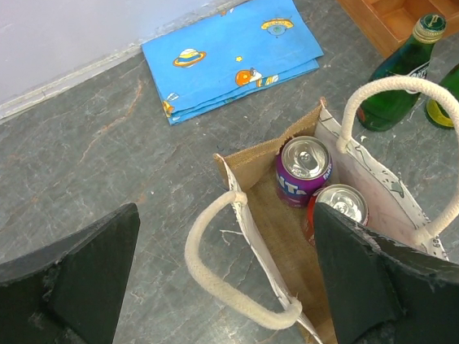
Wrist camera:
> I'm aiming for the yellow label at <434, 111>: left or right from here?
Right.
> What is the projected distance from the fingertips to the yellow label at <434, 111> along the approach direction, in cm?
27.0 cm.
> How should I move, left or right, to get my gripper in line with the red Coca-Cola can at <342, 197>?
Right.
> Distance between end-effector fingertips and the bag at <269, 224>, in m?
0.308 m.
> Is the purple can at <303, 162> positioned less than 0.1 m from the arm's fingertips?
No.
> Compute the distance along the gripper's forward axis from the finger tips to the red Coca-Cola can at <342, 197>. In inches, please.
4.2 in.
